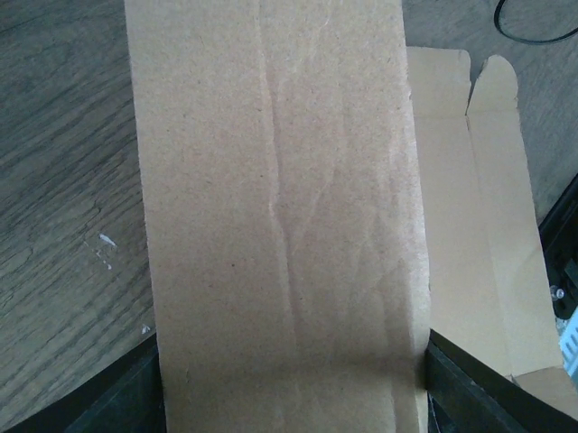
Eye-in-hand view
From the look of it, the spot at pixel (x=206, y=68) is 0.076 meters from the camera.
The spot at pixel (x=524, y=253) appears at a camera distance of 0.360 meters.
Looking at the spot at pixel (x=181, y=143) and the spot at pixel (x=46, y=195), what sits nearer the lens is the spot at pixel (x=181, y=143).
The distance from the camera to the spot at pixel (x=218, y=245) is 0.076 meters.
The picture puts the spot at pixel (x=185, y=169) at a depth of 0.075 meters.
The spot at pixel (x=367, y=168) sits 0.078 meters from the camera.
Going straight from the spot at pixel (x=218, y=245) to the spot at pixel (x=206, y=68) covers 0.038 meters.
